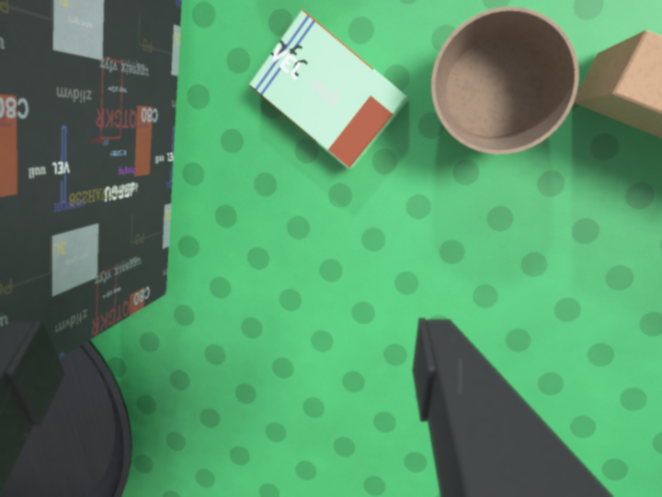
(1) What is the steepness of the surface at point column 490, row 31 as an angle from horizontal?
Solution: 78 deg
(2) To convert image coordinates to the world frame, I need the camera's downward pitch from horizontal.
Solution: 74 deg
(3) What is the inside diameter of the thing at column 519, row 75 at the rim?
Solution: 5.1 centimetres
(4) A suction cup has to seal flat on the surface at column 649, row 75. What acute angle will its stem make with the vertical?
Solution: 0 deg
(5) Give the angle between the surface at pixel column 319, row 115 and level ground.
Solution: 0 deg
